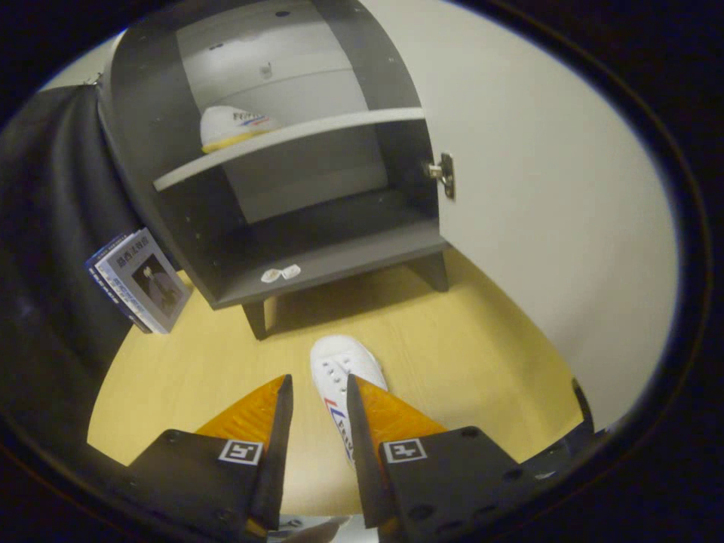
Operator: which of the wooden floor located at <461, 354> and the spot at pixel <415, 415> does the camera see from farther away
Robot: The wooden floor located at <461, 354>.
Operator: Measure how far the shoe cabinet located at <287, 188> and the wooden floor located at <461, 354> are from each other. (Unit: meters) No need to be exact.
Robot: 0.52 meters.
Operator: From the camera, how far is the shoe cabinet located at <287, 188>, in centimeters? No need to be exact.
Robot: 53 centimeters.
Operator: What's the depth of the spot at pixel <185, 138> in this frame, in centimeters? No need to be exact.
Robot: 27 centimeters.
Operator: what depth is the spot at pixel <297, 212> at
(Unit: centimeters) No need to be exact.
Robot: 55 centimeters.
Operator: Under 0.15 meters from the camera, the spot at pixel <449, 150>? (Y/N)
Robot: N.
